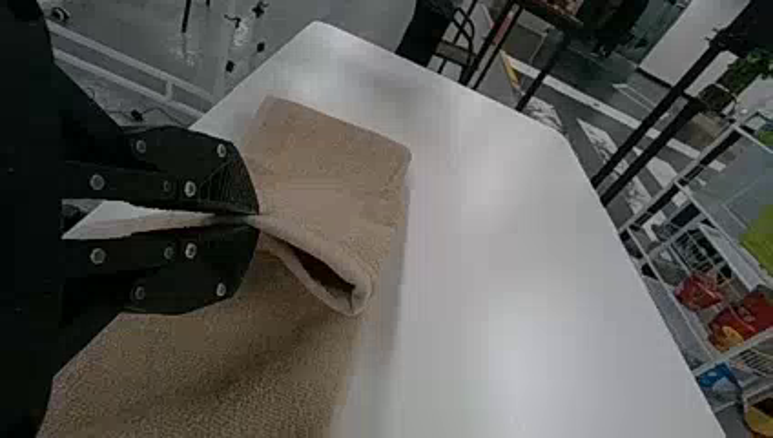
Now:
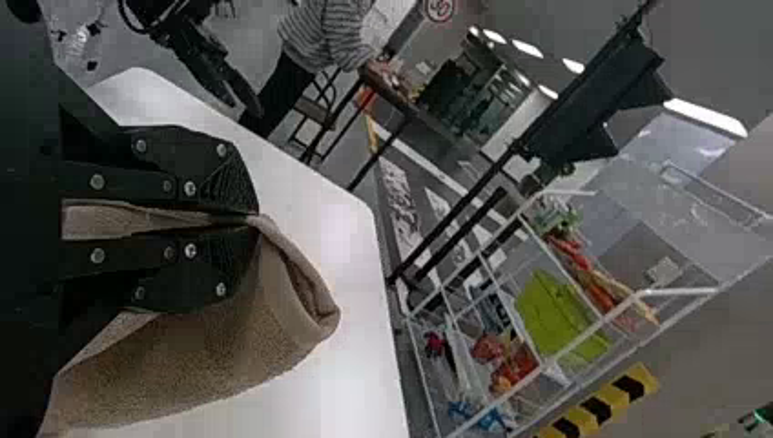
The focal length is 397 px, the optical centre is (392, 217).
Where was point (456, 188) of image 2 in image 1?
[617, 116]
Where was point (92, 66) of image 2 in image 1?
[261, 47]
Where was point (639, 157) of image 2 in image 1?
out of view
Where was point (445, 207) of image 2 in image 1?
[606, 138]
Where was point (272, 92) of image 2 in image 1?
[412, 42]
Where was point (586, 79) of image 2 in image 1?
out of view
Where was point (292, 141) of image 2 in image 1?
hidden
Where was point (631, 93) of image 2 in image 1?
out of view
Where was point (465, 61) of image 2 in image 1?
out of view
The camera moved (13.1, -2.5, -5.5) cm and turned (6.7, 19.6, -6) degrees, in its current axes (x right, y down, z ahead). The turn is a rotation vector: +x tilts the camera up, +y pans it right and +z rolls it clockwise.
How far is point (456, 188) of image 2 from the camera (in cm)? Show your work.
Same point in image 1: (617, 116)
Lens distortion: small
With the camera's turn undone = (617, 116) rotated by (-6.7, -19.6, 6) degrees = (465, 188)
Parallax in x = 465 - 456 = 9 px, too small to triangulate
Depth by eye ≈ 617.9 cm
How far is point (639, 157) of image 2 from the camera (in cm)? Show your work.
Same point in image 1: out of view, so can't triangulate
Depth by eye ≈ 243.1 cm
